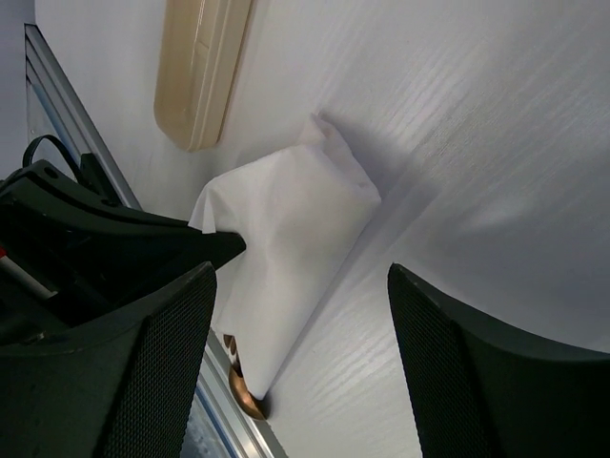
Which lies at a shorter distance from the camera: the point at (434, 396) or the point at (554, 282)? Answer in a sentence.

When the point at (434, 396) and the point at (554, 282) are compared by distance to the camera, the closer is the point at (434, 396).

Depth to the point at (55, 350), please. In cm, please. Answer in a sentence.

The point at (55, 350) lies at roughly 6.3 cm from the camera.

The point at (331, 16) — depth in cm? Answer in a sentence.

In camera coordinates, the point at (331, 16) has a depth of 15.9 cm.

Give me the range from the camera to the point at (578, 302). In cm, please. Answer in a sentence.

In this image, the depth of the point at (578, 302) is roughly 11.9 cm.

